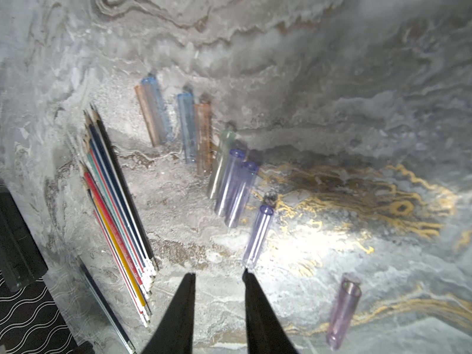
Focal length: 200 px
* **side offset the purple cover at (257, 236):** 2.4 centimetres right
